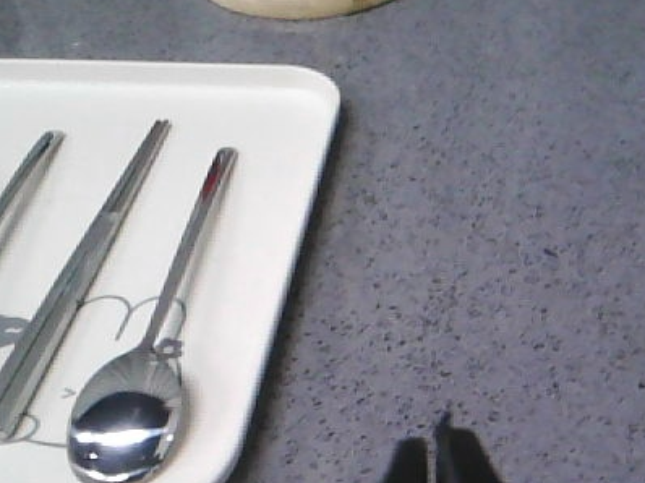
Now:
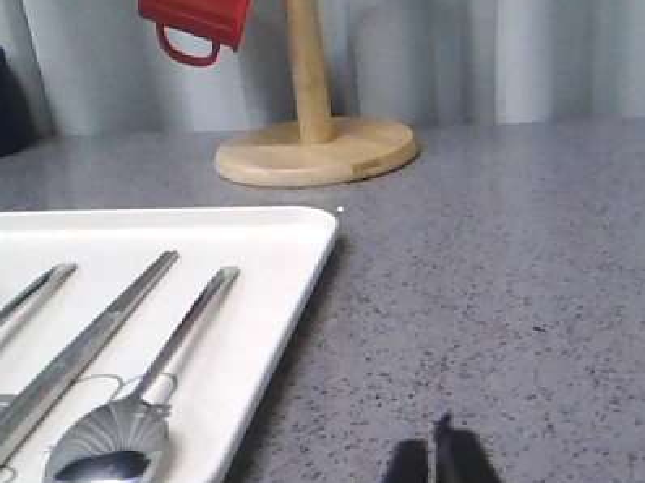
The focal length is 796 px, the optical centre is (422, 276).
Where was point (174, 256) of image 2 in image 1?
[166, 128]
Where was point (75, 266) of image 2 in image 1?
[62, 137]
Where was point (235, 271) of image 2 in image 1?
[234, 155]
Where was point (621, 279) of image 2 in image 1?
[637, 184]
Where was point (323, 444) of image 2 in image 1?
[335, 397]
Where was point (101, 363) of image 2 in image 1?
[105, 280]
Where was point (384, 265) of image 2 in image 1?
[390, 149]
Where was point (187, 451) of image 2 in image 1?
[204, 404]
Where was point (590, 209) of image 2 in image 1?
[612, 75]
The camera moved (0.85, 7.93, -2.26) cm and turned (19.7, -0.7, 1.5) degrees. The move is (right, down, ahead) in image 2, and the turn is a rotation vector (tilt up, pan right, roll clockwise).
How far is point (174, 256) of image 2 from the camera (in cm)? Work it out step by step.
Same point in image 1: (166, 128)
Lens distortion: small
Corrected for the turn = (166, 128) rotated by (-19.7, 0.7, -1.5) degrees = (177, 411)
Shift in y = 411 - 256 = 155 px
Pixels from centre = 411 - 276 = 135 px
Depth = (focal length × move down - pixels from centre × move ahead) / shift = (796 × 7.93 - 135 × (-2.26)) / 155 = (6312.28 - (-305.1)) / 155 = 6617.38 / 155 = 42.7 cm
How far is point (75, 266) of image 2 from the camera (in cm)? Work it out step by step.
Same point in image 1: (62, 137)
Lens distortion: small
Corrected for the turn = (62, 137) rotated by (-19.7, 0.7, -1.5) degrees = (73, 423)
Shift in y = 423 - 266 = 157 px
Pixels from centre = 423 - 276 = 147 px
Depth = (focal length × move down - pixels from centre × move ahead) / shift = (796 × 7.93 - 147 × (-2.26)) / 157 = (6312.28 - (-332.22)) / 157 = 6644.5 / 157 = 42.3 cm
